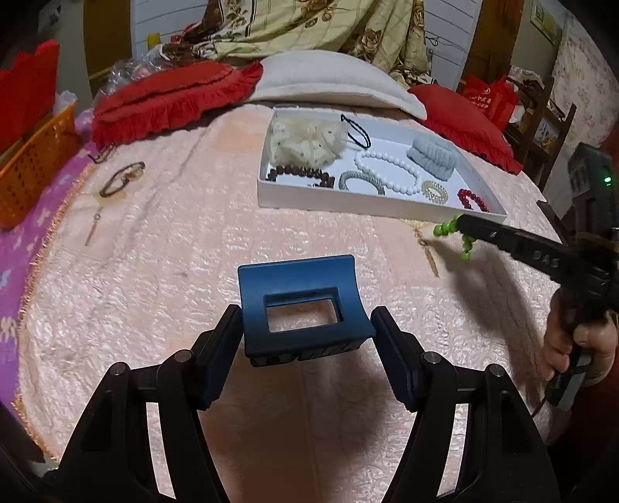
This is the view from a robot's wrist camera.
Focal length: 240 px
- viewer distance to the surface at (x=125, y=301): 159mm
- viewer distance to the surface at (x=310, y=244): 218mm
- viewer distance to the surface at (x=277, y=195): 230mm
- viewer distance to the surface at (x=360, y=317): 115mm
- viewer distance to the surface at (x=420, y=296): 196mm
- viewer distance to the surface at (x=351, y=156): 320mm
